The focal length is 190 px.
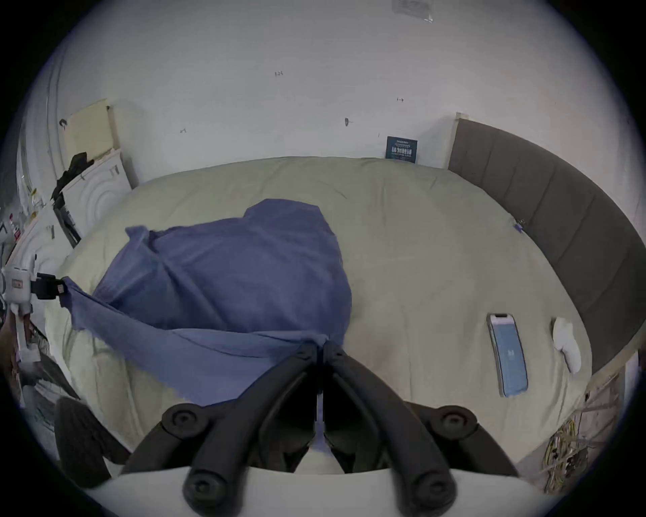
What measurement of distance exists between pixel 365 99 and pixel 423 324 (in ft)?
3.266

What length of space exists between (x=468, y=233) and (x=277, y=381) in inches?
19.86

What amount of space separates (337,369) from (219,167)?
1.079 m

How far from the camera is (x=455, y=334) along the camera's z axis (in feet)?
0.743

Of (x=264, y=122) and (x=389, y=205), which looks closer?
(x=389, y=205)

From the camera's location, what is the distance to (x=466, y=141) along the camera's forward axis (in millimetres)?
630

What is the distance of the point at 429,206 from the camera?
468 mm

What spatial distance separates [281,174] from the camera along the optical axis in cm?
65.5

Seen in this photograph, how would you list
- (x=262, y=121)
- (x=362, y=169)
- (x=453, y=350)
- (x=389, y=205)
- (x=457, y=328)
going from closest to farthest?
1. (x=453, y=350)
2. (x=457, y=328)
3. (x=389, y=205)
4. (x=362, y=169)
5. (x=262, y=121)

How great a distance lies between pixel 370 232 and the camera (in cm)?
38.9

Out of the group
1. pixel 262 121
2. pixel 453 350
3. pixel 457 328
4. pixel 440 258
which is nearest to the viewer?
pixel 453 350

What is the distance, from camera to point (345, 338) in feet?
0.775

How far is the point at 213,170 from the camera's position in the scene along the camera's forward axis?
2.628 ft

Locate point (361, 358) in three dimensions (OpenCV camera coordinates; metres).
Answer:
(0.049, 0.126, 0.218)

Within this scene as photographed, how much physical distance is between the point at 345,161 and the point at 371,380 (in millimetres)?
881

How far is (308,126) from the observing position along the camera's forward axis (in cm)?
82.6

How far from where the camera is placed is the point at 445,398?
0.549ft

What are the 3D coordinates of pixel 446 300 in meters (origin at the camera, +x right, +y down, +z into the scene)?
(0.203, 0.068, 0.267)

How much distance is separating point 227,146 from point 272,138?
27.5 cm

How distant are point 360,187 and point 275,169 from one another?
14.67 inches

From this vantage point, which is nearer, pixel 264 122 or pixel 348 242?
pixel 348 242

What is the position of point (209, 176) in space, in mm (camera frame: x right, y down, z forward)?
(-526, -384, 735)

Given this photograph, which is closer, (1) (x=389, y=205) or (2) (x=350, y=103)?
(1) (x=389, y=205)
